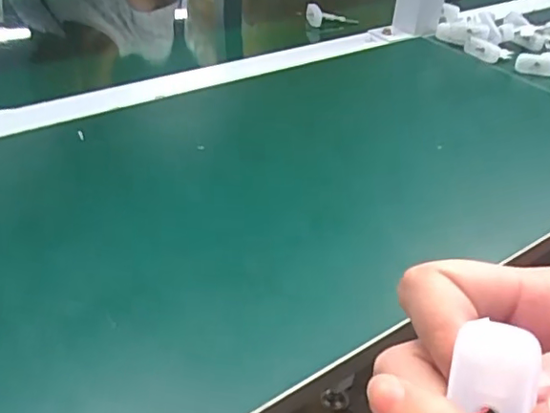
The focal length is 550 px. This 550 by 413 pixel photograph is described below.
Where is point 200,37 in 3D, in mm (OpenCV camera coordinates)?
(-163, -371, 1202)

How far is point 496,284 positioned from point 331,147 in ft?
1.459

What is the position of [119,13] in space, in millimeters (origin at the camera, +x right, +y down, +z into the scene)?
(-332, -412, 1166)

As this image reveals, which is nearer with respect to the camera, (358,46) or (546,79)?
(546,79)

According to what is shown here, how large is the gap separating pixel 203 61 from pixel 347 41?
2.495 feet

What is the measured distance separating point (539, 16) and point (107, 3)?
2.816 ft

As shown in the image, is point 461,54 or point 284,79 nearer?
point 284,79

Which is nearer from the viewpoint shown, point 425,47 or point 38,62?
point 425,47

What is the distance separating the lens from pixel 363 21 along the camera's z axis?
2.342ft

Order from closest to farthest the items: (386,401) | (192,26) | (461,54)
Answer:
1. (386,401)
2. (461,54)
3. (192,26)

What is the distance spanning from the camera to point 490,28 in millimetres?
612

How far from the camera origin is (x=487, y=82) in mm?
591

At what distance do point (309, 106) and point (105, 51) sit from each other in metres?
0.869

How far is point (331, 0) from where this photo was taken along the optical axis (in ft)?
3.476

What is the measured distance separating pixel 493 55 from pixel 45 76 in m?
1.061

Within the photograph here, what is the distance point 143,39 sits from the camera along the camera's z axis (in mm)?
1230

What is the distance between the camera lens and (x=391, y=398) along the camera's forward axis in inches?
5.23

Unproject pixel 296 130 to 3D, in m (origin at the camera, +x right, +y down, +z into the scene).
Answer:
(0.023, -0.081, 0.585)

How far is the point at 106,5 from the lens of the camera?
3.856ft

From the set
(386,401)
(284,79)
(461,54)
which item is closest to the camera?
(386,401)

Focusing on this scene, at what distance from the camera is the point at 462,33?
2.025 ft

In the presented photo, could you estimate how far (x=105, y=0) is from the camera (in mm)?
1183

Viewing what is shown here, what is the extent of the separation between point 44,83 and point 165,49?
307 mm
